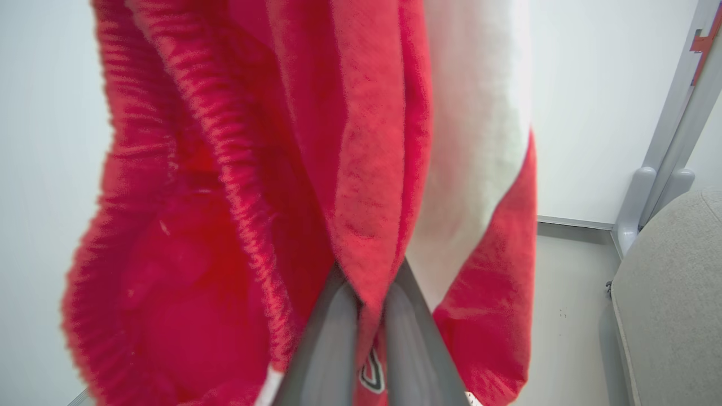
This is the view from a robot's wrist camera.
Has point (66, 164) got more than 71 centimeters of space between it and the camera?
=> No.
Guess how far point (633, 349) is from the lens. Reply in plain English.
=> It's 36.4 centimeters away.
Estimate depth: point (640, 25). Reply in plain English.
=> Approximately 46.6 centimeters.
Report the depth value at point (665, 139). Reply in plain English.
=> Roughly 53.4 centimeters from the viewpoint.
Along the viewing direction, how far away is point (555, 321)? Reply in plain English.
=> Maybe 55.8 centimeters.
